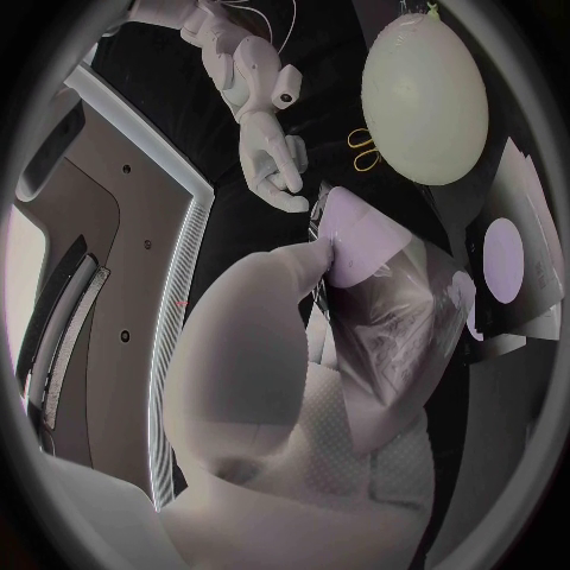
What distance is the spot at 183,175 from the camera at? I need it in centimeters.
approximately 116.1 centimeters
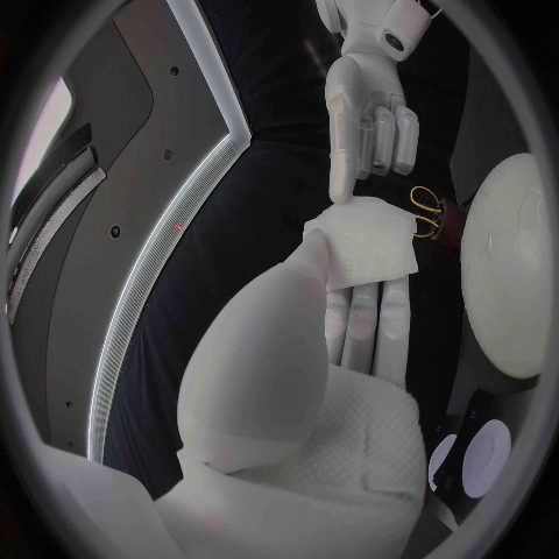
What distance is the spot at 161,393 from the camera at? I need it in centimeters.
approximately 67.9 centimeters
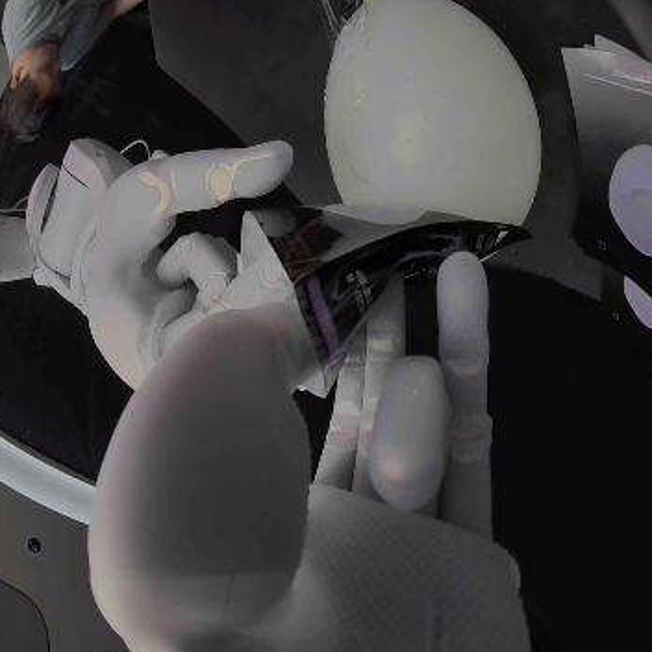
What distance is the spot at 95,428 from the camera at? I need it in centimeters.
approximately 87.4 centimeters
